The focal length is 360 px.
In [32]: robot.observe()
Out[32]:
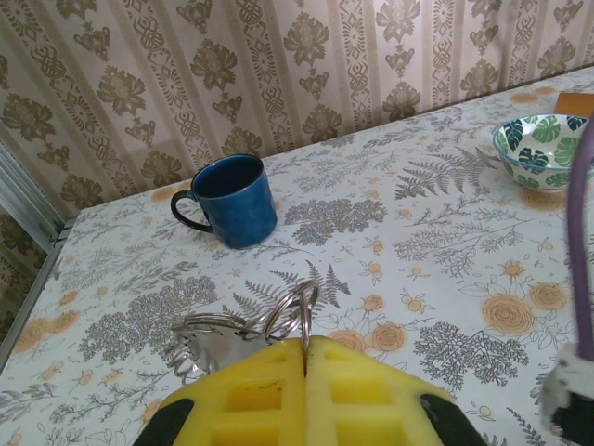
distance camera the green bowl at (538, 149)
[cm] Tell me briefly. Around 45.0 cm.
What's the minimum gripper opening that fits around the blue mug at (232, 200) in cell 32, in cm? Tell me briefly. It measures about 11.9 cm.
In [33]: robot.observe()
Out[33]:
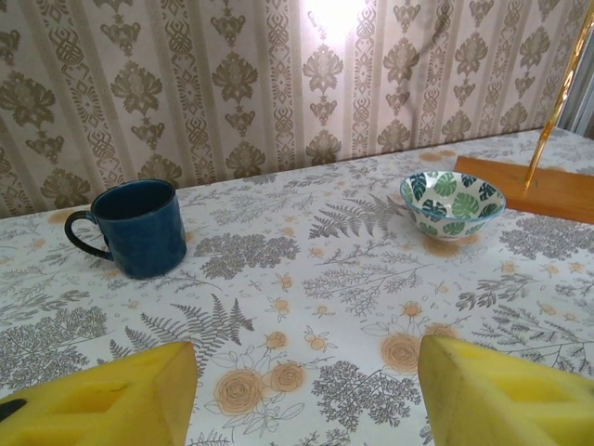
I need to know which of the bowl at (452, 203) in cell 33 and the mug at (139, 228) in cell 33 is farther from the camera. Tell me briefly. The bowl sits farther back.
